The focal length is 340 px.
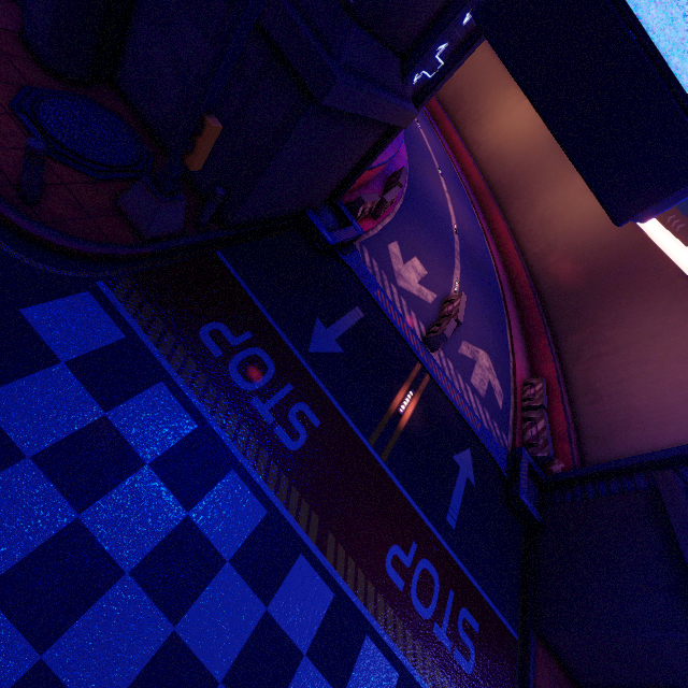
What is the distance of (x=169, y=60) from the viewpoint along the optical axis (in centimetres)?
679

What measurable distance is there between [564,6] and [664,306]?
18.8 metres

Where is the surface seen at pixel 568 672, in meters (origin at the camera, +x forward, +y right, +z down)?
(8.66, 5.65, 8.27)

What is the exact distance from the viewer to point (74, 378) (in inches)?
188

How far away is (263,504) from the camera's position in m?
5.72

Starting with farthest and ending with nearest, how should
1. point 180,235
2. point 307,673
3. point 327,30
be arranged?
point 180,235 → point 327,30 → point 307,673

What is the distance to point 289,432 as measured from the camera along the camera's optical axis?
6715 millimetres

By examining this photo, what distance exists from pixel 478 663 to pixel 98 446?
8489 mm

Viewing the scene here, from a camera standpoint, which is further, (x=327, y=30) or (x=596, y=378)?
(x=596, y=378)

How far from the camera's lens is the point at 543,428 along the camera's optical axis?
1364 cm

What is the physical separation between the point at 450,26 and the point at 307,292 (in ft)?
21.0

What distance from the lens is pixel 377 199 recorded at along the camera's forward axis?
12.9m

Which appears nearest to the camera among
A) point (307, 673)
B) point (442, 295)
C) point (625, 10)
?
point (625, 10)

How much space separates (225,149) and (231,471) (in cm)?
624

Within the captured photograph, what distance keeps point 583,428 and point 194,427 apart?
51.2 feet

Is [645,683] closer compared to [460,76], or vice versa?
[645,683]

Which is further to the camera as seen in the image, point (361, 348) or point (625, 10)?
point (361, 348)

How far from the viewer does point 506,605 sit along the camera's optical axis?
28.3 feet

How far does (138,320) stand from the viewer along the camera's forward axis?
5746 millimetres

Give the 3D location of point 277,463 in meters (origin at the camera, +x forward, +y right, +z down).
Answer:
(6.24, -1.20, 2.17)

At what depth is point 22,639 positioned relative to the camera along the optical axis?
3.46 meters

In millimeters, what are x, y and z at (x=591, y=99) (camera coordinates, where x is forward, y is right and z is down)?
(3117, 2245, -2216)

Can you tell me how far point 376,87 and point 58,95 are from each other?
5.95 m
